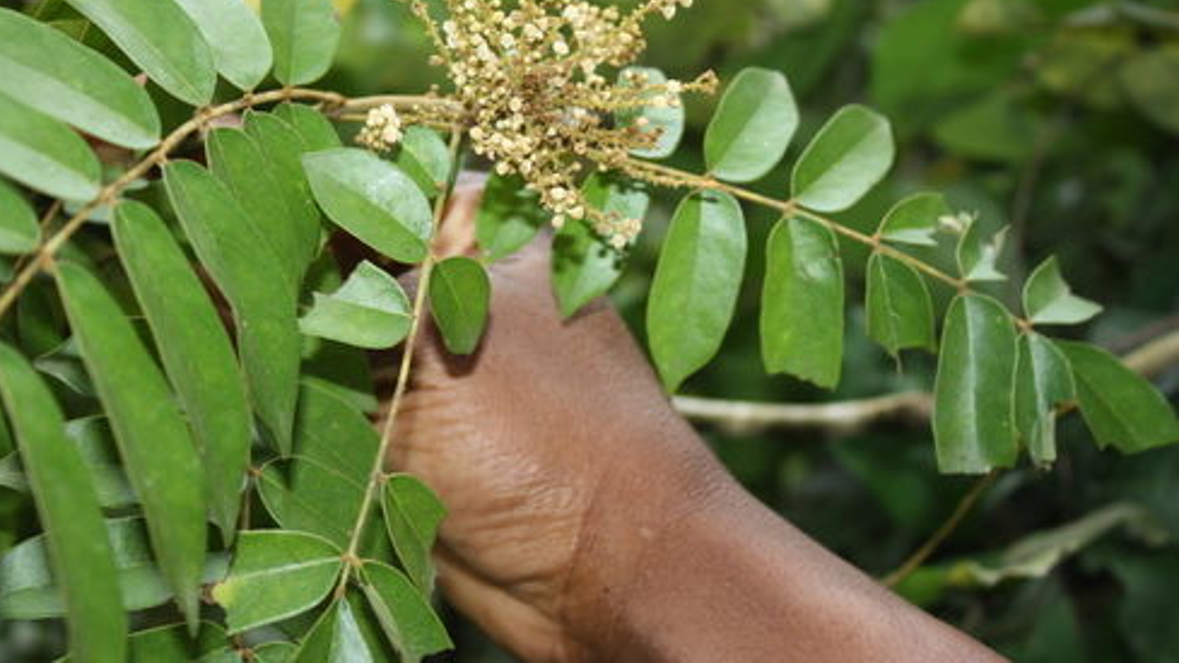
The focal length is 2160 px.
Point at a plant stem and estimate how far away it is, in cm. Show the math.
Position in the image: (401, 379)
Edges: (338, 596), (459, 133)
Size in the image = sqrt((459 - 338)**2 + (596 - 133)**2) = 479 px
Actual size ~ 11.1 cm
Depth = focal length * actual size / size in the image = 2160 * 11.1 / 479 = 50.1 cm
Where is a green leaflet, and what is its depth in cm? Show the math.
Position in the image: (141, 427)
Edges: (73, 263), (194, 620)
Size in the image = sqrt((194 - 73)**2 + (620 - 263)**2) = 377 px
Actual size ~ 7.7 cm
Depth = focal length * actual size / size in the image = 2160 * 7.7 / 377 = 44.1 cm
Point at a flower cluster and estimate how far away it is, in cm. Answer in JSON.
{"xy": [541, 75], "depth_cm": 53.0}
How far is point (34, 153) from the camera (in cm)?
45.8
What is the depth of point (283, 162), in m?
0.52
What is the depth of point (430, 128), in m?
0.55
